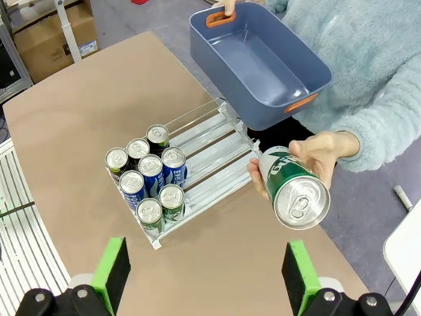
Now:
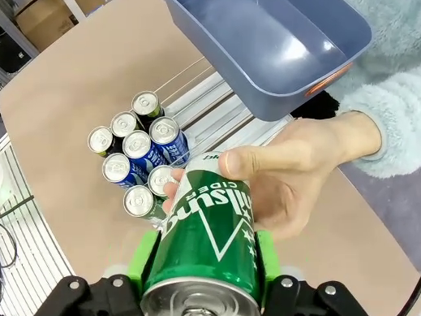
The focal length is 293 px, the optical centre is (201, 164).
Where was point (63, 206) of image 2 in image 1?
[64, 215]
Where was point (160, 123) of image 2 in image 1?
[170, 151]
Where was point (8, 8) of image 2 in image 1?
[8, 24]
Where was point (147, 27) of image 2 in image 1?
[153, 71]
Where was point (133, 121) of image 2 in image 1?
[146, 147]
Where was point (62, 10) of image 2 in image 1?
[58, 38]
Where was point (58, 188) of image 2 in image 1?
[61, 198]
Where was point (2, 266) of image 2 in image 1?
out of view
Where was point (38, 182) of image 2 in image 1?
[40, 190]
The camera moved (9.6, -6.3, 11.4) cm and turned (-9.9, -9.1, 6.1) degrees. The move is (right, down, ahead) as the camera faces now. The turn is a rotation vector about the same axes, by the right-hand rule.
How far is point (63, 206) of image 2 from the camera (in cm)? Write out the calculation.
Same point in image 1: (64, 215)
Lens distortion: too large to triangulate
Estimated depth ≈ 63.4 cm
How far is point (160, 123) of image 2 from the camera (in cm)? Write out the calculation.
Same point in image 1: (170, 151)
Lens distortion: small
With the camera's turn undone = (170, 151) rotated by (9.9, 9.1, -6.1) degrees = (213, 100)
Parallax in x = 213 − 160 = 53 px
Pixels from centre = 213 − 201 = 12 px
Depth = (focal length × move right − pixels from centre × move ahead) / parallax = (293 × 9.6 − 12 × 11.4) / 53 = (2812.8 − 136.8) / 53 = 2676 / 53 = 50.5 cm
